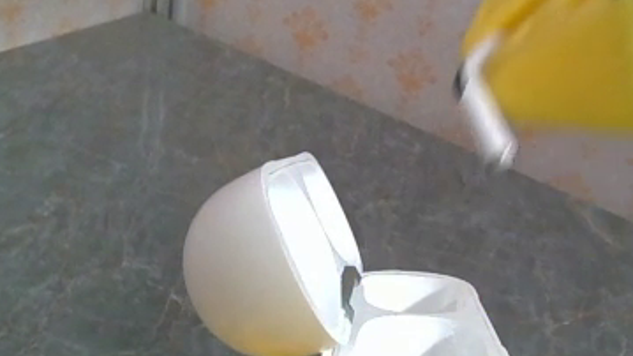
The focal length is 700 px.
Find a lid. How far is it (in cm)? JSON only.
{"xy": [270, 261], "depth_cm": 6.7}
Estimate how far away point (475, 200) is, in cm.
64.8
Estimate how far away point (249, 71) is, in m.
0.76
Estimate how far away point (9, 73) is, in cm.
63.4
